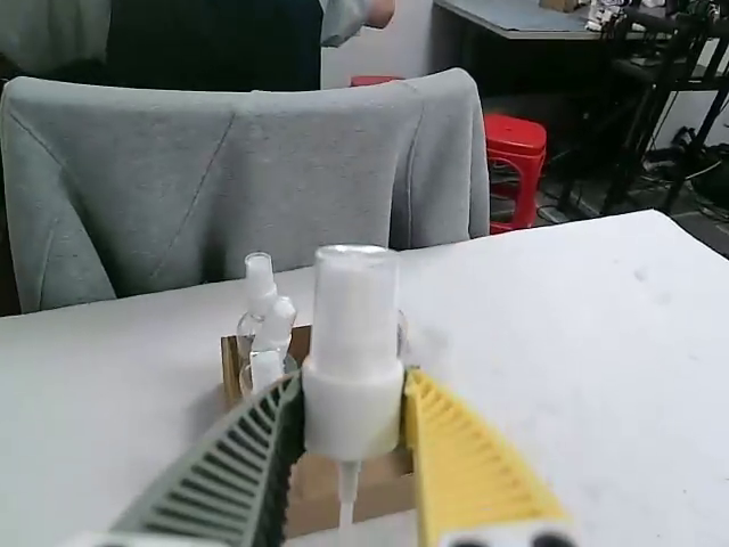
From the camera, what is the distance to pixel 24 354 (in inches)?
18.46

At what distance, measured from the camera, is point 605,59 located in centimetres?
177.8

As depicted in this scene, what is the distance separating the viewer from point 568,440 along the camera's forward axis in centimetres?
42.5

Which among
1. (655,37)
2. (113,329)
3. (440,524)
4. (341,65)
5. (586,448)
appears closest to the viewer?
(440,524)

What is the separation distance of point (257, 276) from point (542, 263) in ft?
1.295

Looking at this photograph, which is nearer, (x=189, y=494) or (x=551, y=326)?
(x=189, y=494)

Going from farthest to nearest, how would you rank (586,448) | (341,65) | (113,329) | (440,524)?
(341,65) > (113,329) > (586,448) > (440,524)

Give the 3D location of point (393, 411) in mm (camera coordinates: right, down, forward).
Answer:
(7, 31, 117)

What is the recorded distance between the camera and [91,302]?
523 mm

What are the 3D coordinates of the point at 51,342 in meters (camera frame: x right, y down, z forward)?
(-0.292, 0.062, 0.481)

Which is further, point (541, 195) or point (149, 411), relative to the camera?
point (541, 195)

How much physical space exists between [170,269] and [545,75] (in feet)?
6.075

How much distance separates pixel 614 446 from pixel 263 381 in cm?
30.5

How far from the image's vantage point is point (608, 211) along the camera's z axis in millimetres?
1915

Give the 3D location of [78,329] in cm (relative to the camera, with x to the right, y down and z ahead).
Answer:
(-27.5, 5.2, 49.5)

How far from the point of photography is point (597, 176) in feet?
6.824

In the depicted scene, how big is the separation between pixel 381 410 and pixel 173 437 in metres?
0.350

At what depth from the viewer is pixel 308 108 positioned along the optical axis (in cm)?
47.9

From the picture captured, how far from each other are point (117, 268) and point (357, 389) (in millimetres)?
485

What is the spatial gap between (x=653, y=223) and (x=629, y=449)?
397 millimetres

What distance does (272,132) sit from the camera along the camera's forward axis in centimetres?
47.5

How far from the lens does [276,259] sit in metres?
0.556
